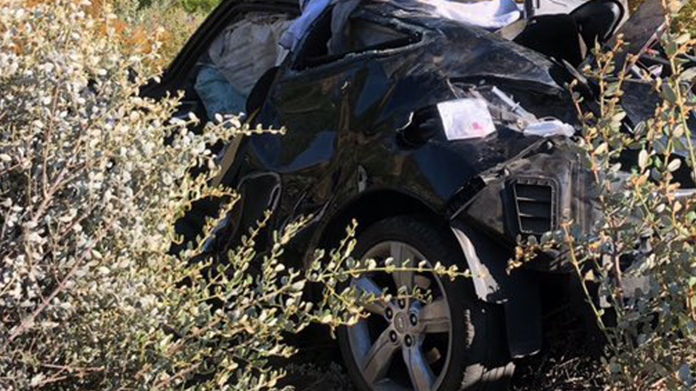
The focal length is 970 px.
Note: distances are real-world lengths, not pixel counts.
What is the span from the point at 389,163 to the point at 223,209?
83cm

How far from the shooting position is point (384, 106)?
3.95m

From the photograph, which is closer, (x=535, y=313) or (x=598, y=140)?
(x=598, y=140)

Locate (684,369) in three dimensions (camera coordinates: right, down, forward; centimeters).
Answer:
(69, 36, 196)

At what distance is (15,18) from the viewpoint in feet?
8.95

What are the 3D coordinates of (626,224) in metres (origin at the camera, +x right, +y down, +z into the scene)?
(0.65, 0.07, 2.22)

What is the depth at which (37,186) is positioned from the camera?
243cm

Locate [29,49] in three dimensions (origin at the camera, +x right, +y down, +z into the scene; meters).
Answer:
(-0.89, -0.41, 2.78)

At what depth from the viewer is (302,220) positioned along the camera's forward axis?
9.45ft

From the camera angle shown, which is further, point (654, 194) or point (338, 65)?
point (338, 65)

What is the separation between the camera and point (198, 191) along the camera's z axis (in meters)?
2.80

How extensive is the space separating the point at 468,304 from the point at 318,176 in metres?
0.99

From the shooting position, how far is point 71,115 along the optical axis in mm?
2644

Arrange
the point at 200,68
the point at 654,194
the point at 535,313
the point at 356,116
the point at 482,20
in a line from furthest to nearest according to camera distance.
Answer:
the point at 200,68, the point at 482,20, the point at 356,116, the point at 535,313, the point at 654,194

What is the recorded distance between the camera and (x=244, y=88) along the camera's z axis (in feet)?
20.0

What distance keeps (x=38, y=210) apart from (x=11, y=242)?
0.12 meters

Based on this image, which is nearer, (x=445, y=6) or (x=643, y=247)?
(x=643, y=247)

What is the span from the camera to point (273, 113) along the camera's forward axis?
4585 millimetres

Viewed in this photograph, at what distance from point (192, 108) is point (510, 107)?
2.93m

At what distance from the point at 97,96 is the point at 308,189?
5.16ft

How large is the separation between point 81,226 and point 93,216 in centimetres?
4

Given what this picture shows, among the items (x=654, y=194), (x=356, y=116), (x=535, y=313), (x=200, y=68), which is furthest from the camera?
(x=200, y=68)

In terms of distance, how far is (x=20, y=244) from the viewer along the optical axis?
7.80 ft
